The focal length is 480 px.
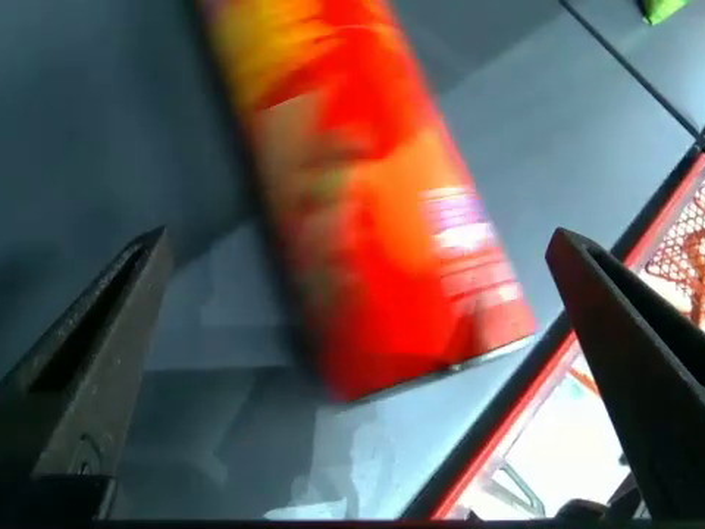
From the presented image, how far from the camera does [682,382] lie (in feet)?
0.27

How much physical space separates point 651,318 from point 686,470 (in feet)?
0.09

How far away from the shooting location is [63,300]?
152mm

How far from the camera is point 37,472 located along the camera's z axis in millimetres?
63

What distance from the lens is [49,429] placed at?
0.220ft

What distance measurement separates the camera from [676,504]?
0.275ft

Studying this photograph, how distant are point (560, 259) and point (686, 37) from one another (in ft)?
1.00

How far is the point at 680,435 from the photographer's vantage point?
83 mm

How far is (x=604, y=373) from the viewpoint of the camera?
0.346 ft

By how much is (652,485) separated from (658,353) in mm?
24

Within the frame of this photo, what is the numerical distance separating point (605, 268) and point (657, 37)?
287 millimetres

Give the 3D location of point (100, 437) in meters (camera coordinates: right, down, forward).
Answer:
(-0.044, 0.030, 0.082)

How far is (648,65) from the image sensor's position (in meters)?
0.31

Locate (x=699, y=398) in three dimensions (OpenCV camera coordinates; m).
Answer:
(0.054, 0.021, 0.079)

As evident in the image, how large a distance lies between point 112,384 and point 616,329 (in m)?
0.10

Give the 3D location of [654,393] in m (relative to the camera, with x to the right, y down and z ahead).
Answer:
(0.053, 0.023, 0.090)

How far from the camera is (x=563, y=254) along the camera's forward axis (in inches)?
4.82
